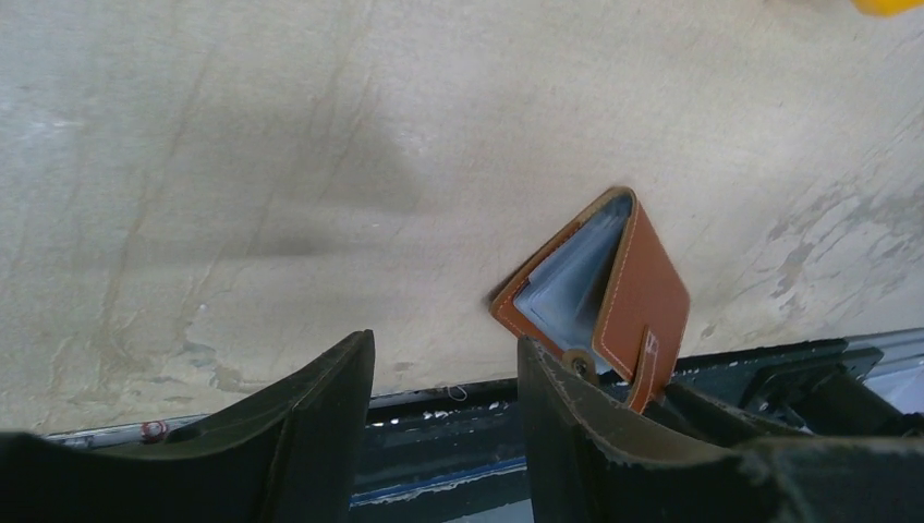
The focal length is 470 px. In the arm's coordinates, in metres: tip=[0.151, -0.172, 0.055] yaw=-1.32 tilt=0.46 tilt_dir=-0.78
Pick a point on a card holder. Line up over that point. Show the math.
Card holder: pixel (620, 291)
Spot straight below the gripper: (399, 260)
Error right in the picture ≈ 0.084 m
Error up in the picture ≈ -0.014 m
Picture right, in the arm's axes = (cos(yaw), sin(yaw)) = (cos(-1.32), sin(-1.32)) = (0.248, -0.969)
Picture up, in the arm's axes = (-sin(yaw), cos(yaw)) = (0.969, 0.248)
Move = error right × picture right + error up × picture up = 0.084 × (0.248, -0.969) + (-0.014) × (0.969, 0.248) = (0.007, -0.085) m
Target = tip + move = (0.151, -0.172) + (0.007, -0.085) = (0.158, -0.257) m
Length of the move = √(0.007² + (-0.085)²) = 0.085 m
Already lined up (within 0.02 m)? 0.085 ≥ 0.02, so no
